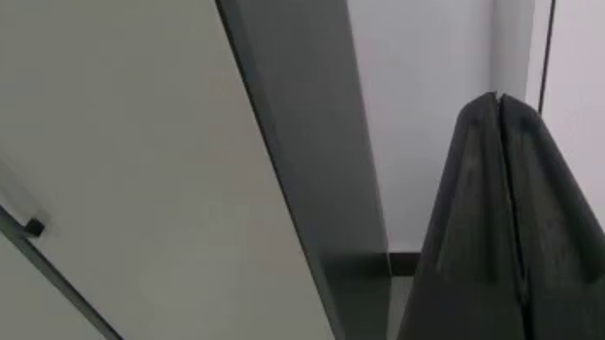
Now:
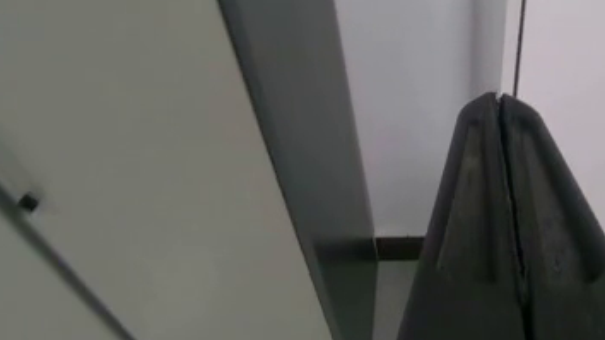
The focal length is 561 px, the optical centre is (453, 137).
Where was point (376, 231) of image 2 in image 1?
[390, 246]
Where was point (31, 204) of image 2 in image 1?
[37, 228]
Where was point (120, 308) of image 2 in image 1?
[129, 329]
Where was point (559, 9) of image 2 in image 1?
[588, 40]
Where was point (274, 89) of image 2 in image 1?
[285, 115]
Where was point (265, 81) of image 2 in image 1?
[276, 108]
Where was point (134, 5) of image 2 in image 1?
[138, 33]
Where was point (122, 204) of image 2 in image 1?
[129, 229]
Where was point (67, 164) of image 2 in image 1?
[73, 190]
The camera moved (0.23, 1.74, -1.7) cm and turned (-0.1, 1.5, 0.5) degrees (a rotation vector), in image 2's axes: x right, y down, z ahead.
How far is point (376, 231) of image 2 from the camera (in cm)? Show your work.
Match in image 1: (390, 246)
Lens distortion: small
Without the rotation = (390, 246) rotated by (0.1, -1.5, -0.5) degrees = (376, 246)
Disparity in y = 246 - 231 = 15 px
Pixels from centre = 246 - 137 = 109 px
Depth = (focal length · move down - pixels from centre · move ahead) / disparity = (561 · 1.74 - 109 · (-1.7)) / 15 = (976.14 - (-185.3)) / 15 = 1161.44 / 15 = 77.4 cm
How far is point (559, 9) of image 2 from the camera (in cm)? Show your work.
Match in image 1: (588, 40)
Lens distortion: small
Without the rotation = (588, 40) rotated by (0.1, -1.5, -0.5) degrees = (572, 38)
Disparity in y = 38 - 9 = 29 px
Pixels from centre = 38 - 137 = -99 px
Depth = (focal length · move down - pixels from centre · move ahead) / disparity = (561 · 1.74 - (-99) · (-1.7)) / 29 = (976.14 - 168.3) / 29 = 807.84 / 29 = 27.9 cm
